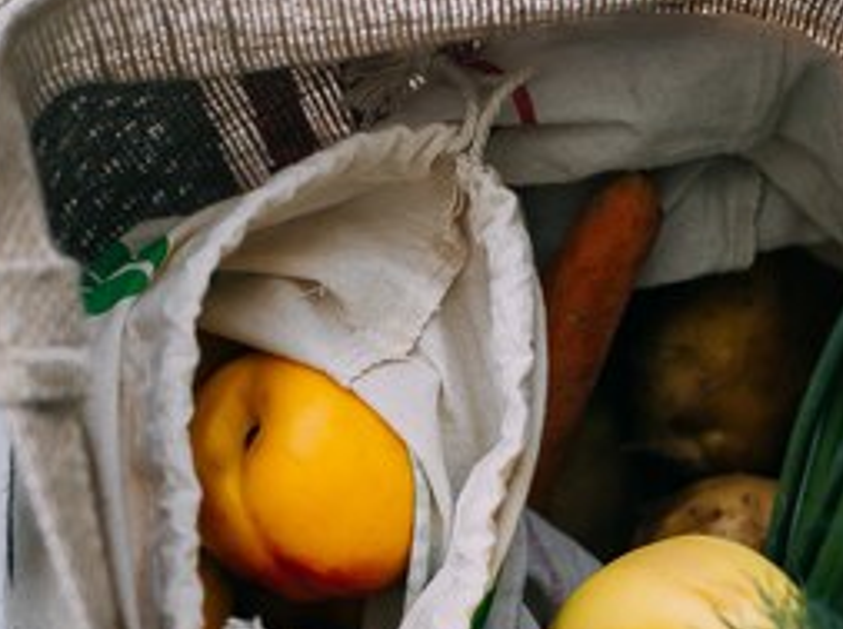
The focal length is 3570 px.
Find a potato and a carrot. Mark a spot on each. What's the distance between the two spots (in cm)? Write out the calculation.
Potato: at (728, 364), depth ≈ 123.6 cm
Carrot: at (588, 307), depth ≈ 122.0 cm
Gap across the image ≈ 5.2 cm
Depth gap = 123.6 - 122.0 = 1.6 cm
Distance = √(gap across the image² + depth gap²) = √(5.2² + 1.6²) = 5.4 cm
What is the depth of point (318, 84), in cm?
121.7
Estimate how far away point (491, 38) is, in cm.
119.9
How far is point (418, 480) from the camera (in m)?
1.168
